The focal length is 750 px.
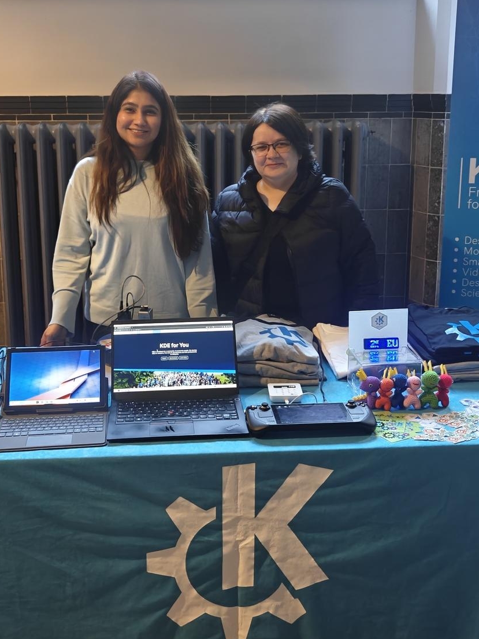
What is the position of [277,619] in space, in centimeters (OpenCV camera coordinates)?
(8, 66, 173)

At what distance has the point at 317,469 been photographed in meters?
1.65

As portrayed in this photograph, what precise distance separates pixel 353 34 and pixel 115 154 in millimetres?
1605

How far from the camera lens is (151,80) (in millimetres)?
2149

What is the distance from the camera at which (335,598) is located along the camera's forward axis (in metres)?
1.74

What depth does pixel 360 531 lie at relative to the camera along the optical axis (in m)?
1.70

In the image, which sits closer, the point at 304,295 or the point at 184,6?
the point at 304,295

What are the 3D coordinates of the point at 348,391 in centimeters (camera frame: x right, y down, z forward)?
(27, 18, 189)

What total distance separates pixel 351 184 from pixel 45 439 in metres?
2.11

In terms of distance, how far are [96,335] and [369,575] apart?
1097 millimetres

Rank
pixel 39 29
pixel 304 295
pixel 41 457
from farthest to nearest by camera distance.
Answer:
pixel 39 29 → pixel 304 295 → pixel 41 457

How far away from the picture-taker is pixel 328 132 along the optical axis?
10.7 feet

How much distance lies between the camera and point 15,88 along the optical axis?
323 centimetres

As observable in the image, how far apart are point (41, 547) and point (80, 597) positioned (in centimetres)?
14

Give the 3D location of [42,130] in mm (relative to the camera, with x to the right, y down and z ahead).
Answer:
(-844, -807, 3148)

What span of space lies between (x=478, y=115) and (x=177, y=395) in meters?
1.80

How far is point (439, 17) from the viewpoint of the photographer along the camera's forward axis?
3.13 metres

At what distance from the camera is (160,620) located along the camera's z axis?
67.5 inches

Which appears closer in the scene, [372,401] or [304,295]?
[372,401]

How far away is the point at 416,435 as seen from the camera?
1.70 metres

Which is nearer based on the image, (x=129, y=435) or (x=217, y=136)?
(x=129, y=435)

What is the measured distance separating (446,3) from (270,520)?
242 cm

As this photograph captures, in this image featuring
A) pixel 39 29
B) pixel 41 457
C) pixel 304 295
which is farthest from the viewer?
pixel 39 29
